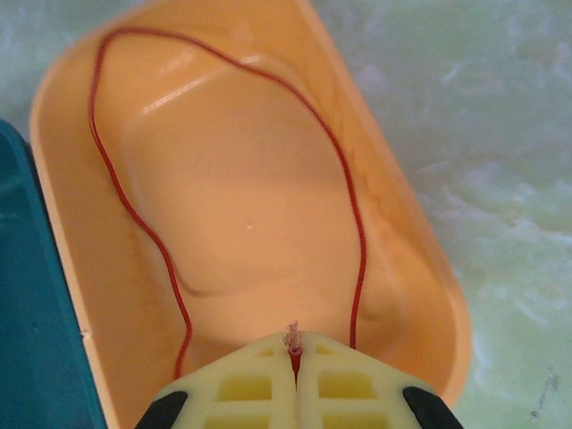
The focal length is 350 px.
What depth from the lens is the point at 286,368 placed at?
0.07 m

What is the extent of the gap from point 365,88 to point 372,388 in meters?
0.20

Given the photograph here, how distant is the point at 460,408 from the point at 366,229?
0.364 feet

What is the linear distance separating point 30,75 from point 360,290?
30.2cm

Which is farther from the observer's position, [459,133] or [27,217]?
[27,217]

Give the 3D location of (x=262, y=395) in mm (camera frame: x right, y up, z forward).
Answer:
(-5, -37, 72)

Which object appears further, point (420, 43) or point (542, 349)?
point (420, 43)

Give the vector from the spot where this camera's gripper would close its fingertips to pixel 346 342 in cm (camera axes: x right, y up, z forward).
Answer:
(3.2, -3.7, 10.8)

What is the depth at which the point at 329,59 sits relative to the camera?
0.535ft

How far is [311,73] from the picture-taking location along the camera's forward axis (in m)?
0.20

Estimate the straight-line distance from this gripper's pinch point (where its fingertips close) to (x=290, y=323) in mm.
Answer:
119

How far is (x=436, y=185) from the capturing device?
0.21m

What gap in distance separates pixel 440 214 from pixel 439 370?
96 millimetres

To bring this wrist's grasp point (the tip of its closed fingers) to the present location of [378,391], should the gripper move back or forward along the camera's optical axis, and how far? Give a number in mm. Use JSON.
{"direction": "back", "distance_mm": 29}

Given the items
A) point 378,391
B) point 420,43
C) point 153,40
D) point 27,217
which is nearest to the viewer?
point 378,391

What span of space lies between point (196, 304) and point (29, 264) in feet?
0.42

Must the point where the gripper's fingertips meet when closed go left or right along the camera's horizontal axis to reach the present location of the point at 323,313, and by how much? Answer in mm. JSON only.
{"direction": "right", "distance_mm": 19}

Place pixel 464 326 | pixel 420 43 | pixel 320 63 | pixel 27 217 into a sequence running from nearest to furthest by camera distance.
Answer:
1. pixel 464 326
2. pixel 320 63
3. pixel 420 43
4. pixel 27 217

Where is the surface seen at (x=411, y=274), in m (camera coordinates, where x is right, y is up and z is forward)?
(0.063, -0.031, 0.178)

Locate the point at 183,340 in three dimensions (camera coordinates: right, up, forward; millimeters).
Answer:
(-65, -78, 214)

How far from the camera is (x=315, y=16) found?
0.552 feet

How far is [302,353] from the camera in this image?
78mm

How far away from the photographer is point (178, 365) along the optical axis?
0.670 feet

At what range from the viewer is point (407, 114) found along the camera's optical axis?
8.66 inches

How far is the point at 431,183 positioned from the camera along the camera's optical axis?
0.692 feet

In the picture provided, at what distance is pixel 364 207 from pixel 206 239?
102mm

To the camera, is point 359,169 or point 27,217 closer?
point 359,169
